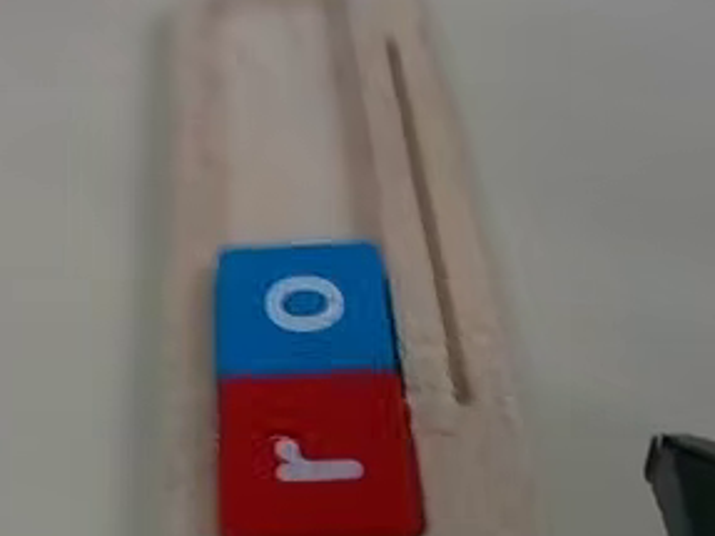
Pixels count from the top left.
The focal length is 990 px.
**The blue block is how far from the camera?**
Approximately 18.5 cm.

**Exceeds 2.1 cm in width: the blue block? Return a boolean.**
True

